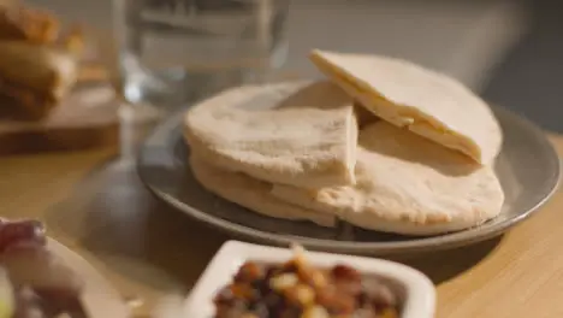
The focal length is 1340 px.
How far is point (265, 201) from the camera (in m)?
0.738
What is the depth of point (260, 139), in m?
0.763
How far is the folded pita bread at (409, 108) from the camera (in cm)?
79.2
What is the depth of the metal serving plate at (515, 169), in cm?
75.5
